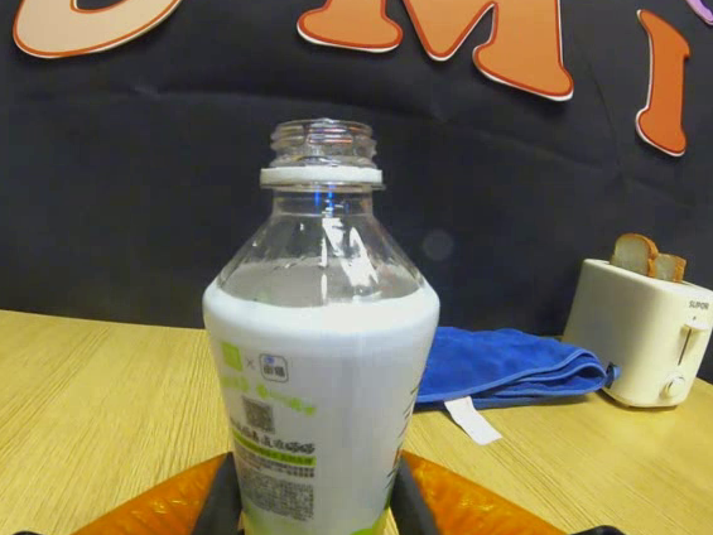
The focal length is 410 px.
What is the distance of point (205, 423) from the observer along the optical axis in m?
0.259

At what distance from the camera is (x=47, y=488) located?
0.479ft

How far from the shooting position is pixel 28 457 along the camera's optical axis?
0.165m

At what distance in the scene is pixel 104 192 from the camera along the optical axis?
0.374m

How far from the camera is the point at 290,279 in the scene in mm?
86

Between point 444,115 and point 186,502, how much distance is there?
0.448 meters

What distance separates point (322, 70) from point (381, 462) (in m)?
0.411

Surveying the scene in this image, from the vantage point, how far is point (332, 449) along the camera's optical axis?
0.088m

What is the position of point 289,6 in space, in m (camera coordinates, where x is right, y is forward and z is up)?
(-0.062, 0.350, 0.325)

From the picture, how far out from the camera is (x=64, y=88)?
0.327 meters

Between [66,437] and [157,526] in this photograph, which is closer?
[157,526]

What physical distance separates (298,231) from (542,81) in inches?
19.06

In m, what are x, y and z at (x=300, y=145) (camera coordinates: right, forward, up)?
(-0.013, 0.097, 0.035)

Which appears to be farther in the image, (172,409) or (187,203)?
(187,203)

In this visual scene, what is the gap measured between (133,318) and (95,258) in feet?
0.311

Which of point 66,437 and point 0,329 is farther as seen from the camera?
point 0,329

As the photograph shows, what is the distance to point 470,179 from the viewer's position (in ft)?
1.455
